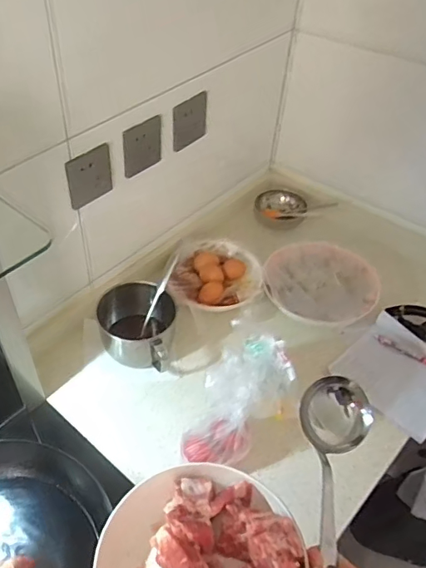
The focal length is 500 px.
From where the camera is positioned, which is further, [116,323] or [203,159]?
[203,159]

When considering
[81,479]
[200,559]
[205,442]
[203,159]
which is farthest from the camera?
[203,159]

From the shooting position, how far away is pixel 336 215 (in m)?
1.221

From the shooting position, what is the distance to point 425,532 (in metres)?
1.240

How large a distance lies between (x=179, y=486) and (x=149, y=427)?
33.9 centimetres

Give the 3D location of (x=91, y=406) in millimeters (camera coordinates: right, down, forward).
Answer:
(-221, 221, 856)

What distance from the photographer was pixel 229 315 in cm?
99.8

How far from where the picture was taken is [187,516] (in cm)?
46.7

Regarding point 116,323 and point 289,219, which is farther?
point 289,219

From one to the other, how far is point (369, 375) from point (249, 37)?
2.444 ft

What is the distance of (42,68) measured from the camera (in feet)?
2.190

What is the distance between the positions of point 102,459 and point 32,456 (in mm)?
147

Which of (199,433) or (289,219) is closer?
(199,433)

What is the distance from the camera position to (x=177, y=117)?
937 mm

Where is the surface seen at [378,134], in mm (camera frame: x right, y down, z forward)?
(372, -342, 1248)

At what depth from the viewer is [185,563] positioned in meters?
0.433

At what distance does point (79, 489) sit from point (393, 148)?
1.015m

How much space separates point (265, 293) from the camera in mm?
1011

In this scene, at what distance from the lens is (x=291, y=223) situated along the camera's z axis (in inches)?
47.65

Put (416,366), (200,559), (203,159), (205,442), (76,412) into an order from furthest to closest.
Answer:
(203,159) > (416,366) > (76,412) > (205,442) > (200,559)

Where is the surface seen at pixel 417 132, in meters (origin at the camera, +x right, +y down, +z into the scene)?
(0.425, -0.318, 1.161)

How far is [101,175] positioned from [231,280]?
1.253 feet

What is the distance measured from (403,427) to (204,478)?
1.599 ft
